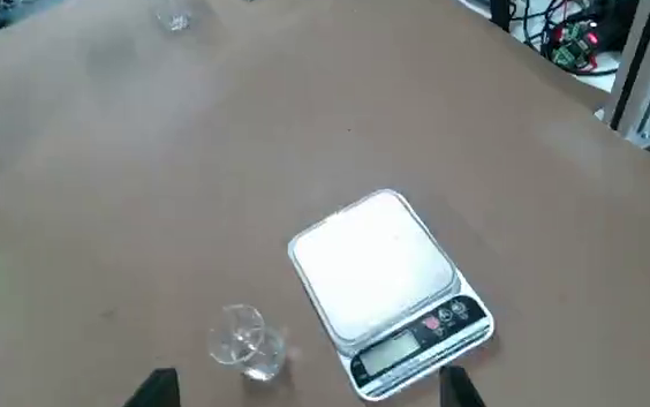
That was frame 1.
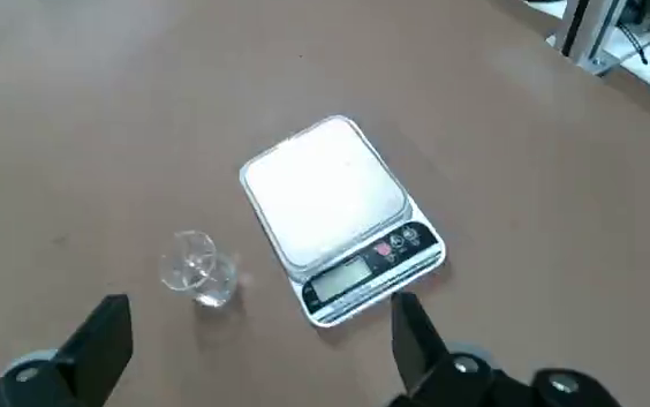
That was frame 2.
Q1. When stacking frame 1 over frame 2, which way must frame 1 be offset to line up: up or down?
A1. up

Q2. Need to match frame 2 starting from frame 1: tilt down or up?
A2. down

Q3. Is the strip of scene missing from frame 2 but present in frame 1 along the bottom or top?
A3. top

